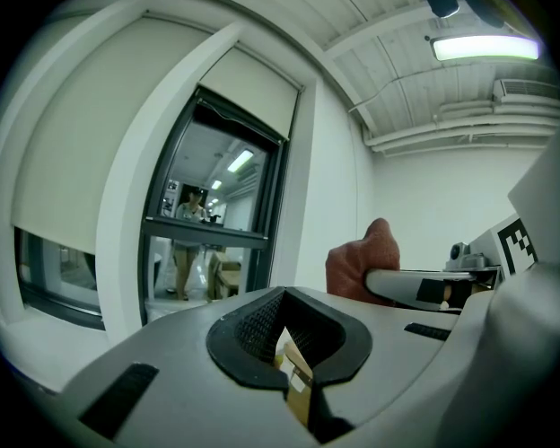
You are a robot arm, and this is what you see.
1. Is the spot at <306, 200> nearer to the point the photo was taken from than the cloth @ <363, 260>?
No.
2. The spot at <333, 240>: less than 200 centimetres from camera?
Yes.
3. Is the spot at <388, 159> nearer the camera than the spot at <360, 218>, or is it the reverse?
The spot at <360, 218>.
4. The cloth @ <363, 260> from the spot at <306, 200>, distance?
65.1 centimetres.
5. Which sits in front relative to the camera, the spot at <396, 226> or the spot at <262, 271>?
The spot at <262, 271>.
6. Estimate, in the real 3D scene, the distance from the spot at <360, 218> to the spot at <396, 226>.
72.8 centimetres.
